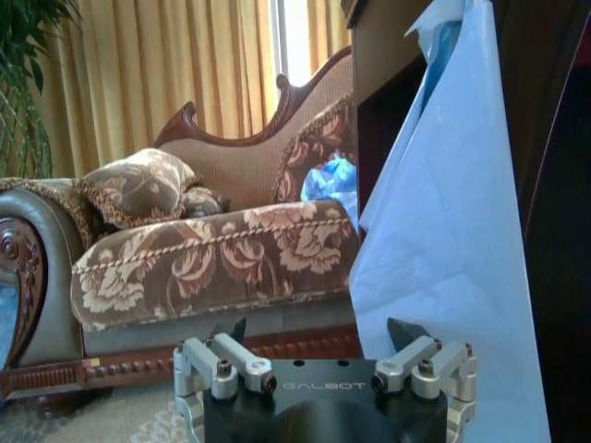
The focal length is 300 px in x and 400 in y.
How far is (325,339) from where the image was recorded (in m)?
1.017

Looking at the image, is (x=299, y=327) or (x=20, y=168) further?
(x=20, y=168)

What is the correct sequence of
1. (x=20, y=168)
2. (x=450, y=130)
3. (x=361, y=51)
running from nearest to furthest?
(x=450, y=130) → (x=361, y=51) → (x=20, y=168)

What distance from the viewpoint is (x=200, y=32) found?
7.464 feet

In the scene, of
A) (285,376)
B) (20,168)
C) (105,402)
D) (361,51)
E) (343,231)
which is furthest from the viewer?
(20,168)

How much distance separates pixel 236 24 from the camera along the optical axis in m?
2.308

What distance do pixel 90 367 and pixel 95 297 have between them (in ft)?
0.744

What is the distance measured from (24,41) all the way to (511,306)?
2387 mm

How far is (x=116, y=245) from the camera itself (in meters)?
0.928

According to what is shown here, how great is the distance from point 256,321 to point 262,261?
0.187m

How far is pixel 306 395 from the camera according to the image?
12.8cm

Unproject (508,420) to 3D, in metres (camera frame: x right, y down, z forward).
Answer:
(0.134, 0.093, 0.190)

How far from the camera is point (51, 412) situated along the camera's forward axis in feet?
3.376

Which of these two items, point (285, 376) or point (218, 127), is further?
point (218, 127)

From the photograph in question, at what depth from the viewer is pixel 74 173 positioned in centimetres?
245.6

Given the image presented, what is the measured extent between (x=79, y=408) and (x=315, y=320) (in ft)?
2.855

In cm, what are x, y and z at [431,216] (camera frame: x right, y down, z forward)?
(9.2, -0.5, 20.6)

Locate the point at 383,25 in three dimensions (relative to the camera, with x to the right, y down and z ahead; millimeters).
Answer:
(129, -229, 452)

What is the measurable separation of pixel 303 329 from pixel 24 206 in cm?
93.1

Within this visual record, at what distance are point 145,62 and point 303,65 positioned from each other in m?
1.238

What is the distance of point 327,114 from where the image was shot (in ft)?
5.214

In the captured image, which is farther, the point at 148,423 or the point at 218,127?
the point at 218,127

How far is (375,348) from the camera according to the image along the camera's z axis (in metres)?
0.225
